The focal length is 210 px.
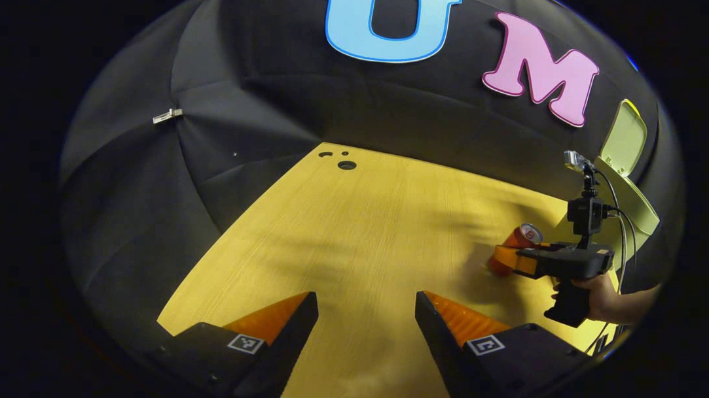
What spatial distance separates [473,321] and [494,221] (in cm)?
44.7

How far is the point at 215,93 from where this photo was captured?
1.446 feet

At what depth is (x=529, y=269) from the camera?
0.648 feet

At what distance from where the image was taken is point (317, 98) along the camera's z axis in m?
0.524

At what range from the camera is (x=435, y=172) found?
617mm

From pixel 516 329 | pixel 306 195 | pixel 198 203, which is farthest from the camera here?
pixel 198 203

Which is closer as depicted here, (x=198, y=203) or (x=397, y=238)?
(x=397, y=238)

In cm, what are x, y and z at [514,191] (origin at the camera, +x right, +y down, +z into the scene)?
(54.1, -3.2, 55.9)

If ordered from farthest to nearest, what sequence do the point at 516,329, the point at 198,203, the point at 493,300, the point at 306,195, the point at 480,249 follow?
1. the point at 198,203
2. the point at 306,195
3. the point at 480,249
4. the point at 493,300
5. the point at 516,329

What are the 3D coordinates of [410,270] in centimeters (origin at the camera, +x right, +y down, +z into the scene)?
(9.4, 13.6, 32.5)

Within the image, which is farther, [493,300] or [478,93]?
[478,93]

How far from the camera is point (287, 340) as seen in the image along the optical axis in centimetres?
9.1

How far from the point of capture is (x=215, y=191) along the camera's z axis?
601mm

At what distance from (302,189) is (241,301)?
32.0 cm

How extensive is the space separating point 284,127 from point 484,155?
0.613 m

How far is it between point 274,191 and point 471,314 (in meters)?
0.474

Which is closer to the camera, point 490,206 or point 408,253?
point 408,253

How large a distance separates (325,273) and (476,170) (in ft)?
1.813

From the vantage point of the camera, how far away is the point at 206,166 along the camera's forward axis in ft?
1.794

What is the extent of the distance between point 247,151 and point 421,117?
1.770 feet

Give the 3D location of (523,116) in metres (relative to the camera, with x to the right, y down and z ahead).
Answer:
(0.441, -0.254, 0.378)

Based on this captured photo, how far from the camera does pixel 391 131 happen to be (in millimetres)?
562

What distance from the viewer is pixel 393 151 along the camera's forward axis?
61.8 cm
